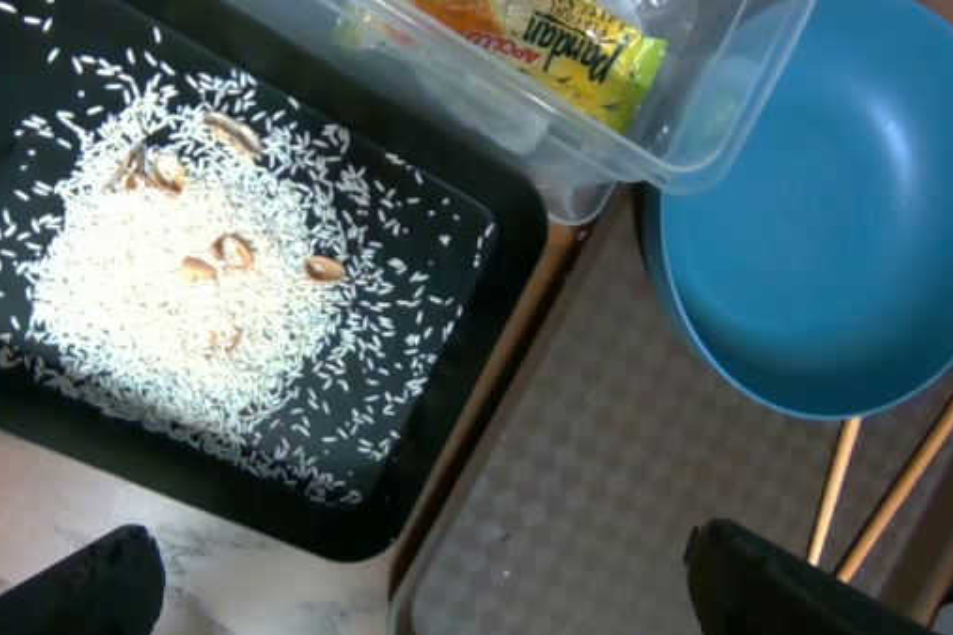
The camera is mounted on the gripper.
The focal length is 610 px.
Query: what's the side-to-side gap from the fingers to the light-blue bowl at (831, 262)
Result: right 23.2 centimeters
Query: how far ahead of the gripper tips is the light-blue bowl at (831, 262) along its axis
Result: 25.5 centimeters
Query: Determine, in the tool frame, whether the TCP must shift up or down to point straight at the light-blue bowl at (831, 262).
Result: down
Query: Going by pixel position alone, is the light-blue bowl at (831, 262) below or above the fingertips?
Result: above
